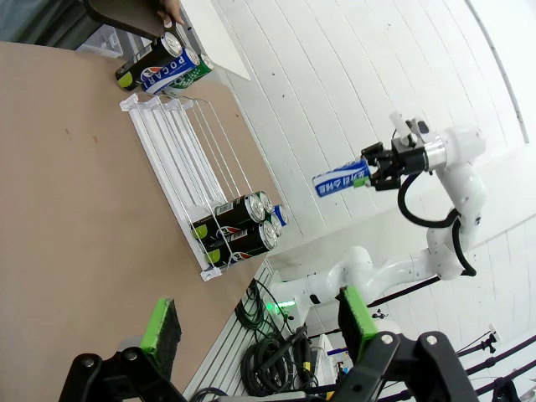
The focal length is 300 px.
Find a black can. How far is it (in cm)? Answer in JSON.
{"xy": [248, 243], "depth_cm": 53.6}
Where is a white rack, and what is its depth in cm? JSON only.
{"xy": [181, 165], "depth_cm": 62.0}
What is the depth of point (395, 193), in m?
2.02
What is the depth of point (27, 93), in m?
0.31
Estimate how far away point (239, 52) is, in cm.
193.1
